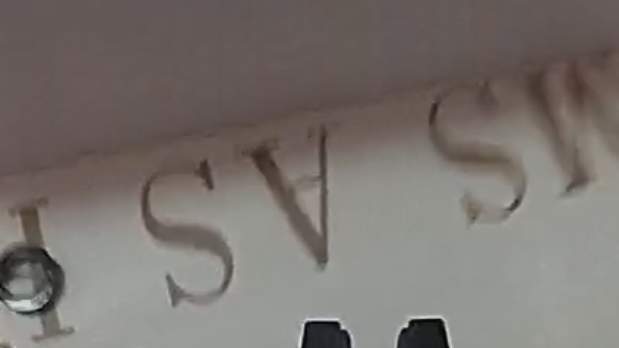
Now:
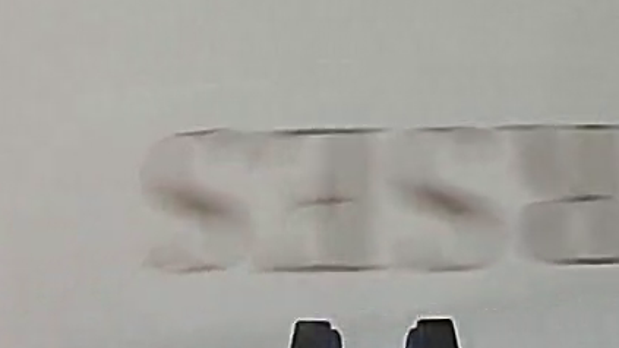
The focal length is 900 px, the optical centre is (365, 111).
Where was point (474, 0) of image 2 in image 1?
out of view
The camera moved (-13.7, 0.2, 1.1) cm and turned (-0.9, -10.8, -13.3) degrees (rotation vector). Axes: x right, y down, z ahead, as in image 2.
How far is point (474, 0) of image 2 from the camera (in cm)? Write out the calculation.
Match in image 1: out of view, so can't triangulate
Estimated depth ≈ 18.4 cm
